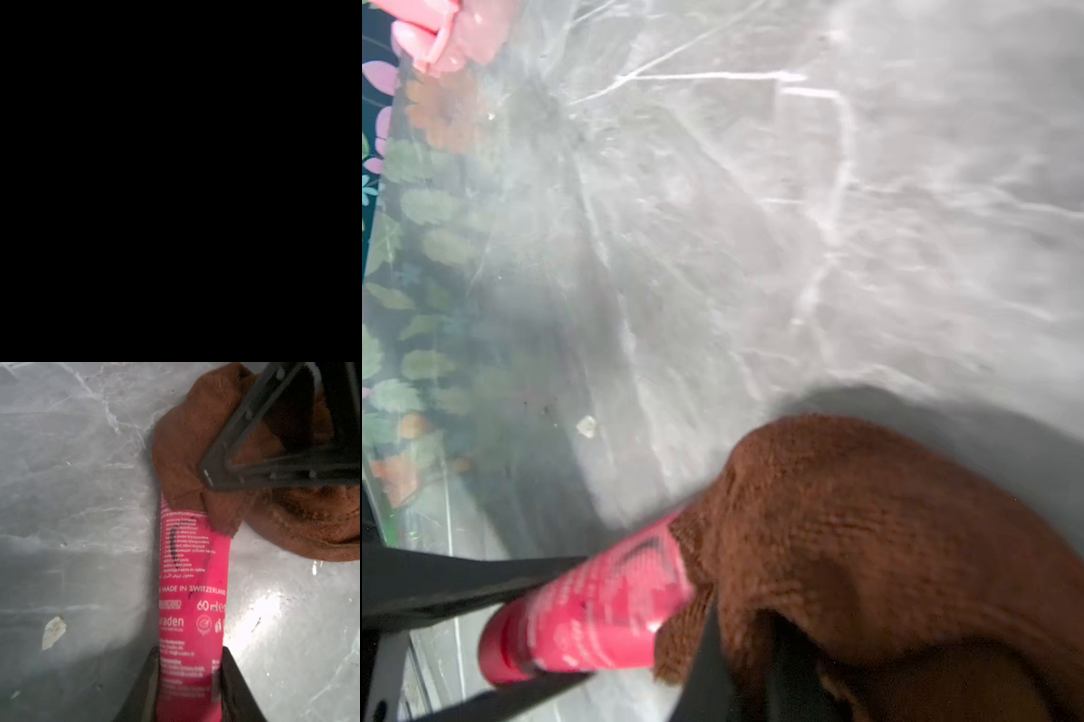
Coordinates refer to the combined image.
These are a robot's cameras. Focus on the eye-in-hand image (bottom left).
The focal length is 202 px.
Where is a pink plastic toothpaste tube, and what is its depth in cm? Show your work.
Pixel: (192, 599)
Edges: (159, 608), (225, 609)
Span in pixels = √((225 − 159)² + (609 − 608)²) = 66 px
True span ≈ 3.0 cm
Distance = focal length × true span ÷ span in pixels = 202 × 3.0 ÷ 66 = 9.2 cm
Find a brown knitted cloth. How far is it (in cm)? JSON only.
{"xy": [335, 524], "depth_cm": 11.7}
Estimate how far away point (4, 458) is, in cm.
10.1
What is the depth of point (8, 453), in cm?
10.2
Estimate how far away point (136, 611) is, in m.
0.100
